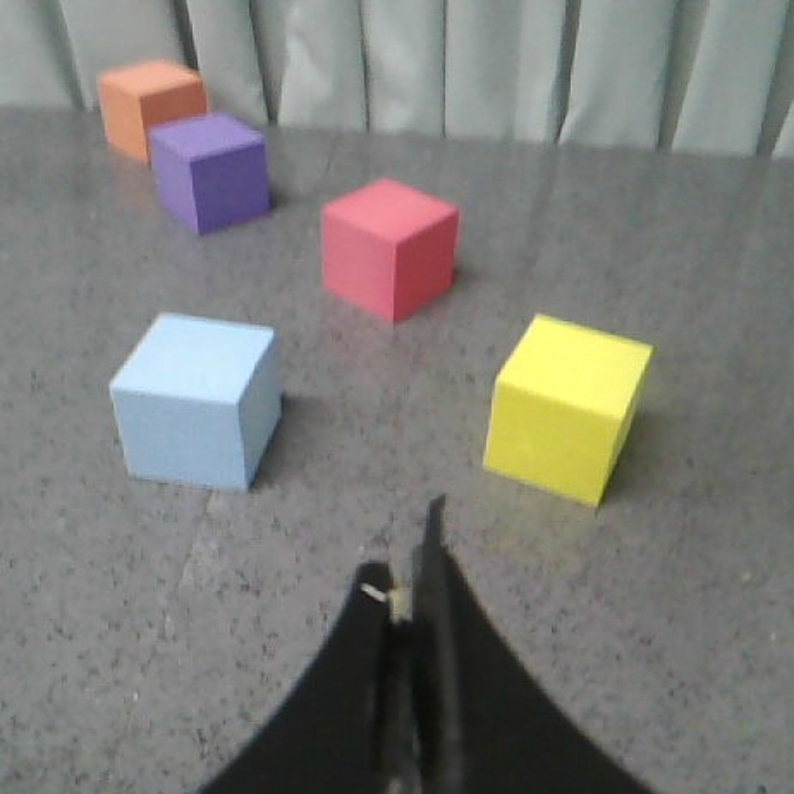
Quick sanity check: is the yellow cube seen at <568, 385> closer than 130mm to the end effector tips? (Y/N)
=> N
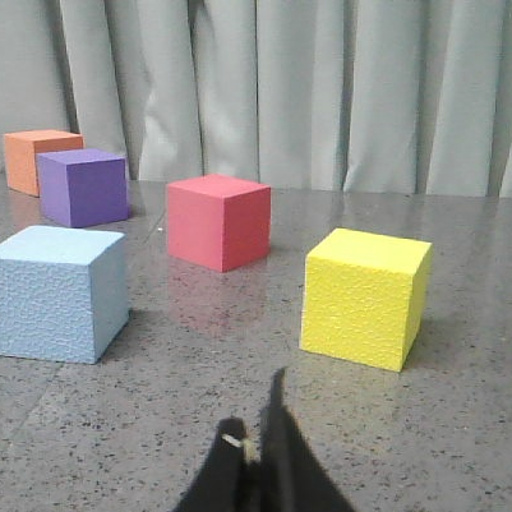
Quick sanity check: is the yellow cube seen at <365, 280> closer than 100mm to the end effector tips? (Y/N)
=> N
